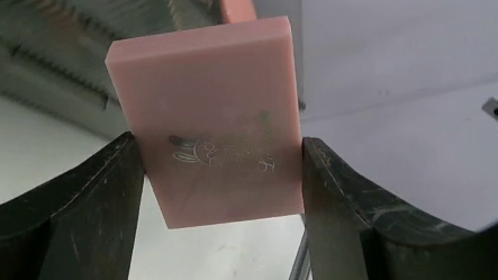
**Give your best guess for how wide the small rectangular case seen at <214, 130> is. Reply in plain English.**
About 50mm.

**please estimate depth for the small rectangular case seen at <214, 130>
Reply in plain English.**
Looks like 134mm.

